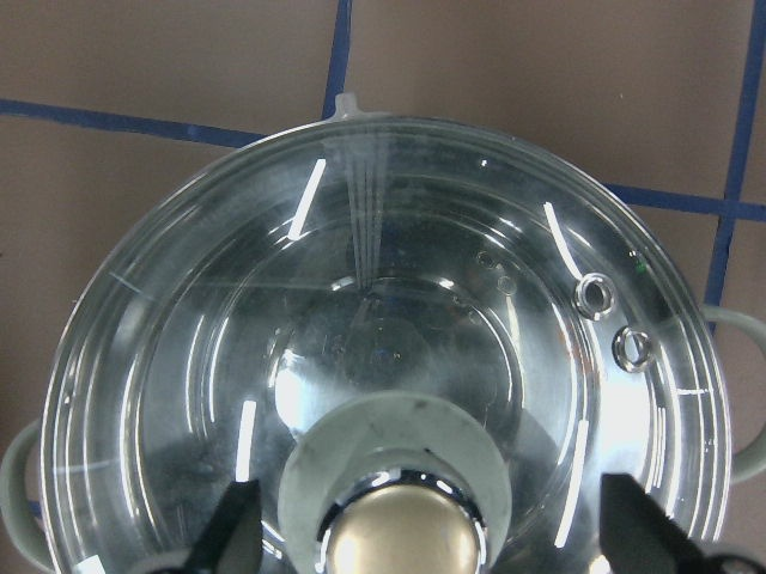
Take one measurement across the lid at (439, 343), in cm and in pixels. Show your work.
Physical span ~ 22.0 cm
Opposite edges: (60, 344), (708, 343)
Span in pixels = sqrt((708 - 60)**2 + (344 - 343)**2) = 648 px
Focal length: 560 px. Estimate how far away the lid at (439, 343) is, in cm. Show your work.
Distance = focal length * physical span / span in pixels = 560 * 22.0 / 648 = 19.0 cm
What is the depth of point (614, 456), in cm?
21.9
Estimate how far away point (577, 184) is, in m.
0.19
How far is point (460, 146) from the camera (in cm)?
19.3
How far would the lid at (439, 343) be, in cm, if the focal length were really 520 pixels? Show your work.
Distance = focal length * physical span / span in pixels = 520 * 22.0 / 648 = 17.7 cm
